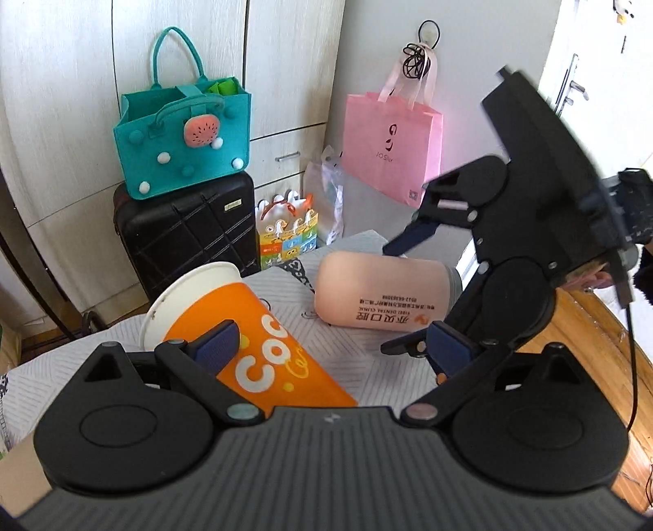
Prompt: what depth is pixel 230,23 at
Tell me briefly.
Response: Pixel 230,23 sits about 57 cm away.

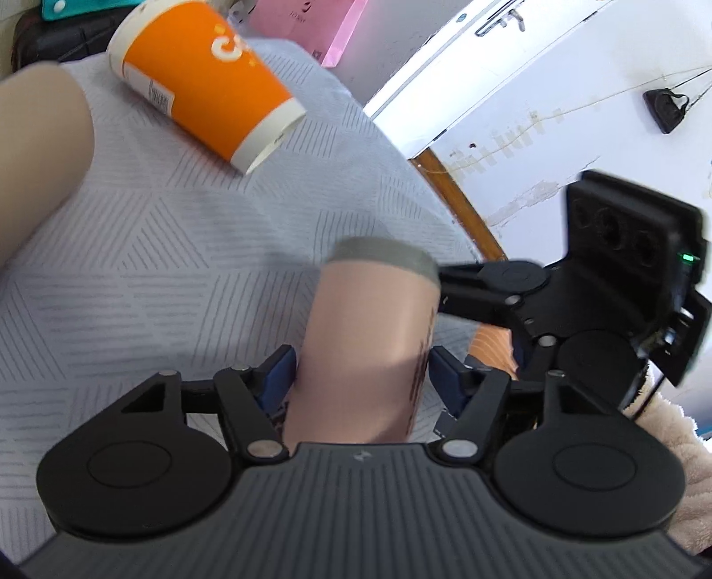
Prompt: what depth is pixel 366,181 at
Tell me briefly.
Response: Pixel 366,181 sits about 29 cm away.

